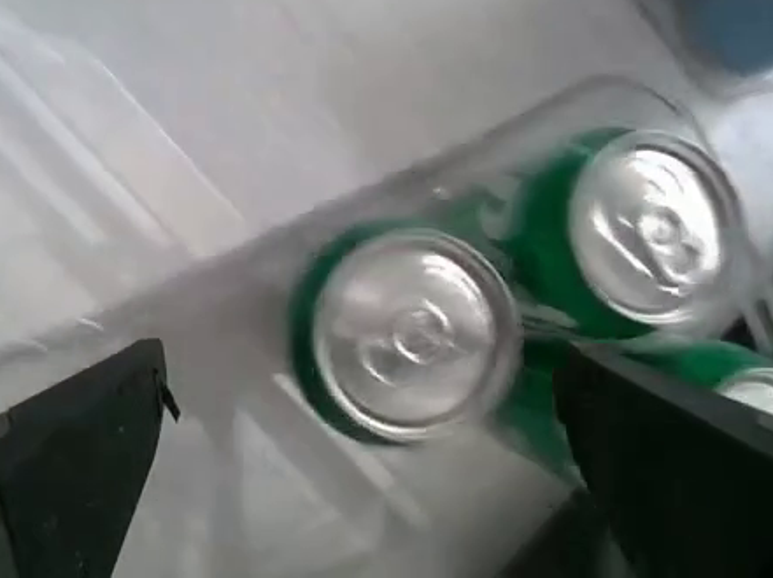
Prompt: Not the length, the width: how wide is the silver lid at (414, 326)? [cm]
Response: about 5.6 centimeters

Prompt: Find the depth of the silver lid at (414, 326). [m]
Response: about 0.151 meters

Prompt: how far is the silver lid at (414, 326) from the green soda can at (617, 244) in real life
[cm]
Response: about 6.4 centimeters

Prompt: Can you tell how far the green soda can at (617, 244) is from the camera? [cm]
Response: about 16.0 centimeters

